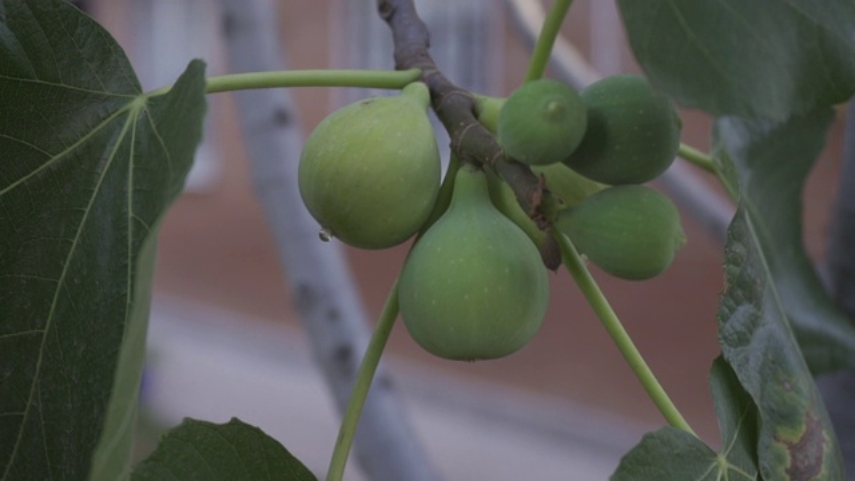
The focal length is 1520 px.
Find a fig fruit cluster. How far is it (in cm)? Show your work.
Location: (485, 215)
Edges: (319, 223), (669, 162)
Apparent size = sqrt((669 - 319)^2 + (223 - 162)^2) = 355 px
Physical size ≈ 9.8 cm
Distance from the camera = focal length * physical size / apparent size = 1520 * 9.8 / 355 = 42.0 cm
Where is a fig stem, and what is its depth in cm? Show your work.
Location: (309, 79)
Edges: (151, 92), (418, 76)
Apparent size = sqrt((418 - 151)^2 + (92 - 76)^2) = 267 px
Physical size ≈ 7.9 cm
Distance from the camera = focal length * physical size / apparent size = 1520 * 7.9 / 267 = 45.0 cm
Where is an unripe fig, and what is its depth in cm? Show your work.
Location: (473, 279)
Edges: (472, 360), (473, 167)
Apparent size = sqrt((473 - 472)^2 + (360 - 167)^2) = 193 px
Physical size ≈ 5.2 cm
Distance from the camera = focal length * physical size / apparent size = 1520 * 5.2 / 193 = 41.0 cm
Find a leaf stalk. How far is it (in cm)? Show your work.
Location: (619, 333)
Edges: (555, 231), (694, 434)
Apparent size = sqrt((694 - 555)^2 + (434 - 231)^2) = 246 px
Physical size ≈ 7.1 cm
Distance from the camera = focal length * physical size / apparent size = 1520 * 7.1 / 246 = 43.9 cm
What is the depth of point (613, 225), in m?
0.417
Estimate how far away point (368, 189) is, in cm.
41.4
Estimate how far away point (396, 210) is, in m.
0.418
